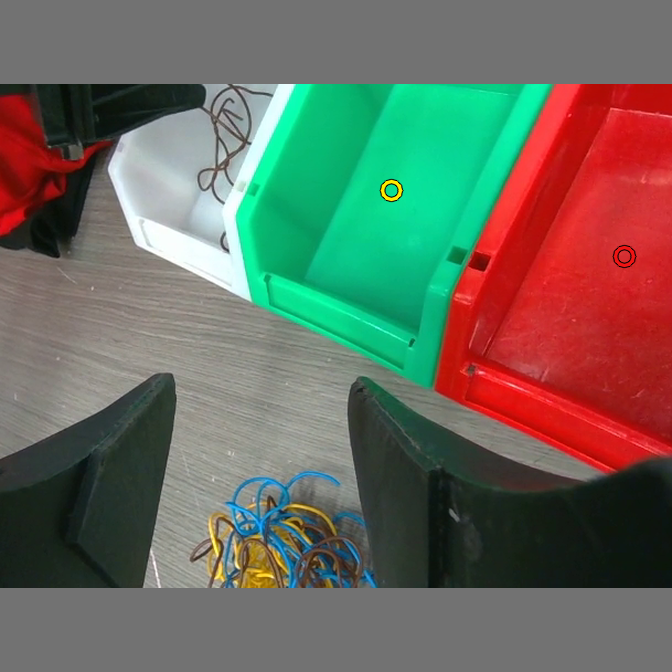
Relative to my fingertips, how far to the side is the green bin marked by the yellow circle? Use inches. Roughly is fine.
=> right 3
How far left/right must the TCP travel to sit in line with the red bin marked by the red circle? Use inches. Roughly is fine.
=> right 7
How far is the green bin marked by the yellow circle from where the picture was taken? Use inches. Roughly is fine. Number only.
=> 12
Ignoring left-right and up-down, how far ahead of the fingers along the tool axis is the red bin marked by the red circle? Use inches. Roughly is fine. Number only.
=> 4
